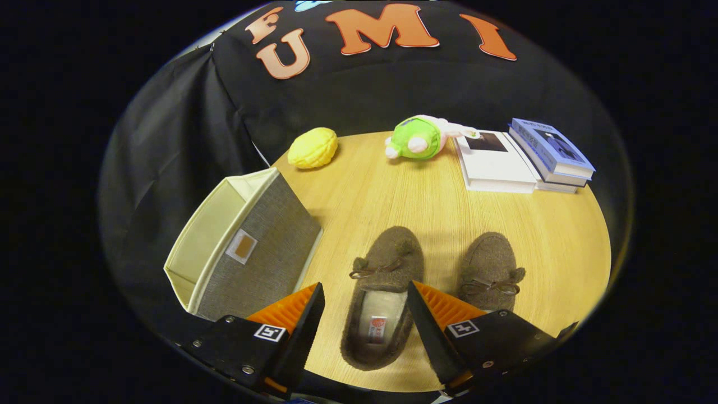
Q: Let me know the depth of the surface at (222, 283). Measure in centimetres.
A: 15 cm
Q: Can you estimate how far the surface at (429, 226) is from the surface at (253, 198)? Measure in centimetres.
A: 29 cm
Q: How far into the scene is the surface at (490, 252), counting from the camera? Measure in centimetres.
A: 18 cm
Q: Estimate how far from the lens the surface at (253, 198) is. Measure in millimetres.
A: 209 mm
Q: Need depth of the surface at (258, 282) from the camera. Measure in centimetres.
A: 20 cm
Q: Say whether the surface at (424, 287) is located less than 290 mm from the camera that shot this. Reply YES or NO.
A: YES
